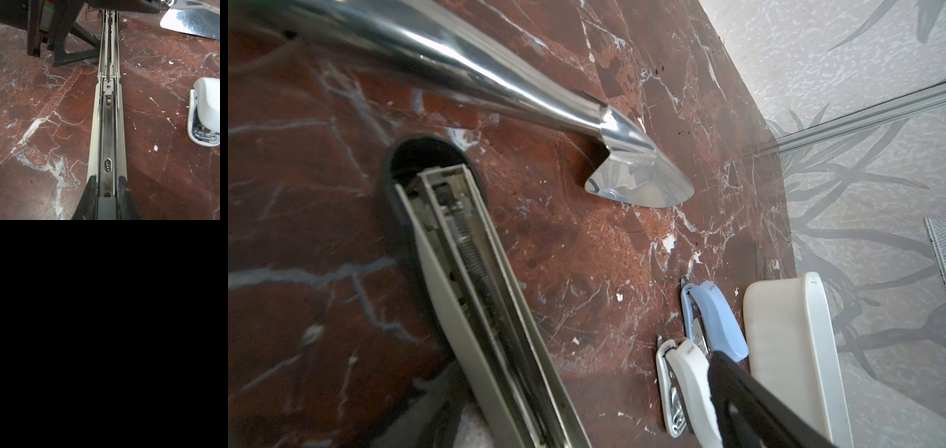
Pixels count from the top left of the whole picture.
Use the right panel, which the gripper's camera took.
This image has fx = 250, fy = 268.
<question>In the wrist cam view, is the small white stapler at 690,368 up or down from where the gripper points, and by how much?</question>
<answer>down by 6.4 centimeters</answer>
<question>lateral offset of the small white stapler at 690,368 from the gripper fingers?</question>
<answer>right by 6.8 centimeters</answer>
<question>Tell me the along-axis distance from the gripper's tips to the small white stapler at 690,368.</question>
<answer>approximately 4.3 centimeters</answer>
